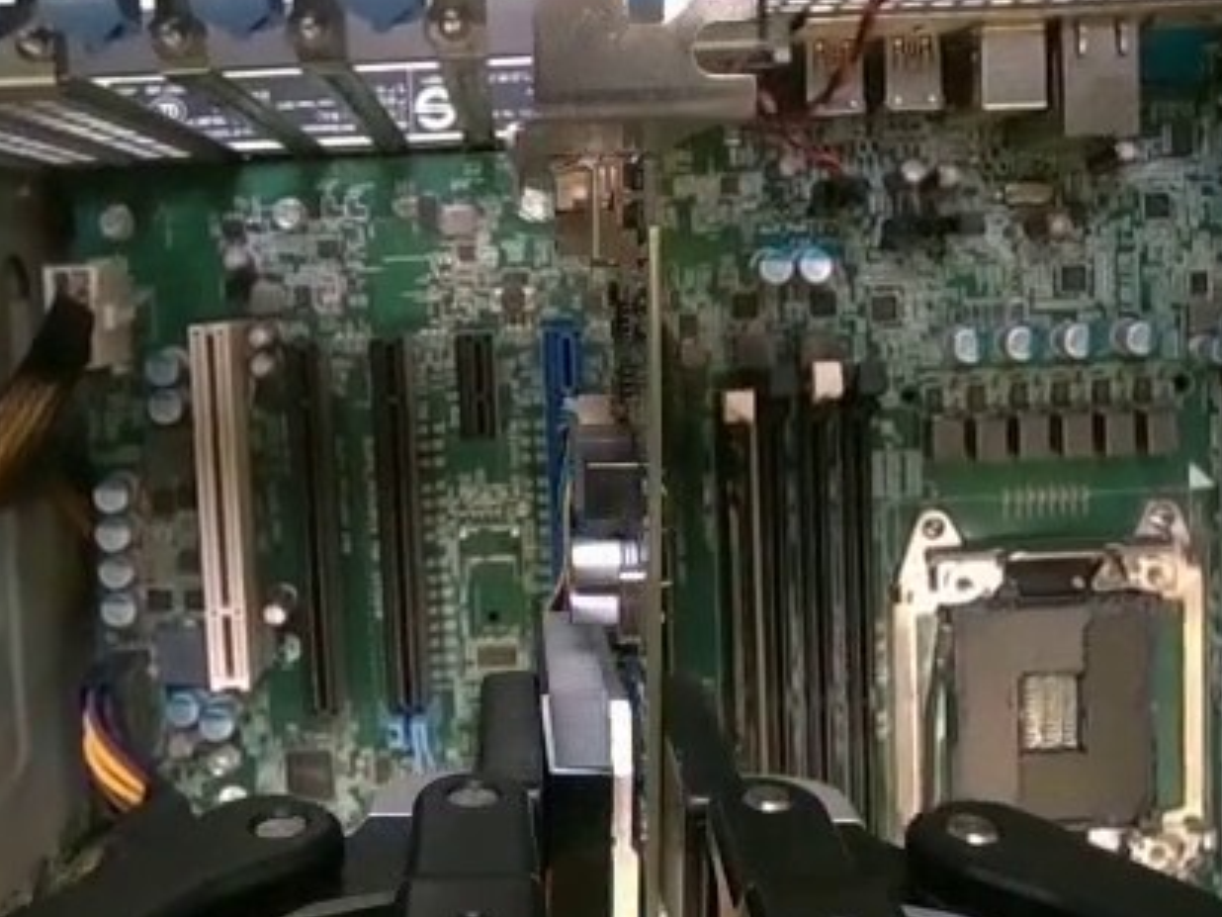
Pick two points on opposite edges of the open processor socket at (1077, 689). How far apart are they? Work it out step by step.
Physical size: about 7.7 cm
Edges: (895, 693), (1206, 687)
Apparent size = sqrt((1206 - 895)^2 + (693 - 687)^2) = 311 px
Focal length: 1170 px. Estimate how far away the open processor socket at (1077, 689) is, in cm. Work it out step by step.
Distance from the camera = focal length * physical size / apparent size = 1170 * 7.7 / 311 = 29.0 cm
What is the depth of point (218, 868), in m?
0.093
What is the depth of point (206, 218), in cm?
28.1
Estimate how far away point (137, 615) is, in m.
0.282
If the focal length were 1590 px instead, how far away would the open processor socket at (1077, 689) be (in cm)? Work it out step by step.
Distance from the camera = focal length * physical size / apparent size = 1590 * 7.7 / 311 = 39.4 cm
